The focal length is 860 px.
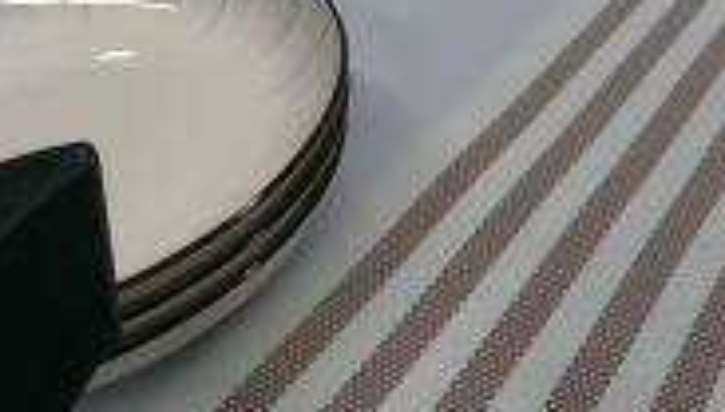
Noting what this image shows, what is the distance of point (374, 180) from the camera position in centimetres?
27.6

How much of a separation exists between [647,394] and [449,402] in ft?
0.160

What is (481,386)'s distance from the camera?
0.218m

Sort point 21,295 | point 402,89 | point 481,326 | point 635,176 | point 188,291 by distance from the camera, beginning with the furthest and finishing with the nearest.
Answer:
point 402,89 → point 635,176 → point 481,326 → point 188,291 → point 21,295

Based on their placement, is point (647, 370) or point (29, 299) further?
point (647, 370)

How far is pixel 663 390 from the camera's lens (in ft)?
0.692

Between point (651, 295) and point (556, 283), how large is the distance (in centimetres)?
2.6

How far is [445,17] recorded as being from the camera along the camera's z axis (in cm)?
34.2

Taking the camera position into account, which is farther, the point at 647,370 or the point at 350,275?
the point at 350,275

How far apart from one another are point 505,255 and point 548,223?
0.018m

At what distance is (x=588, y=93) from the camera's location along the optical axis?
0.981ft

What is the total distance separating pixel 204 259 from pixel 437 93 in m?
0.134

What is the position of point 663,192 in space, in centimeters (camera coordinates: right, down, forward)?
(9.4, -0.4, 26.0)

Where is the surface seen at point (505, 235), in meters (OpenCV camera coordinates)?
(0.043, 0.009, 0.254)

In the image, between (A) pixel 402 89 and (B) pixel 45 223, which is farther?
(A) pixel 402 89

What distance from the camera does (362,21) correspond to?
0.344 m

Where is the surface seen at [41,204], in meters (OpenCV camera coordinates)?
(-0.028, 0.000, 0.079)

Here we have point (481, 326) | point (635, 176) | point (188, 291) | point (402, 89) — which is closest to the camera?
point (188, 291)

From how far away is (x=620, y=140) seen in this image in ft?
0.919

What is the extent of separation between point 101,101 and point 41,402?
233 millimetres

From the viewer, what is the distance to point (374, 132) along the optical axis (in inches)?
11.55

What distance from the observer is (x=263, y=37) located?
0.289 metres
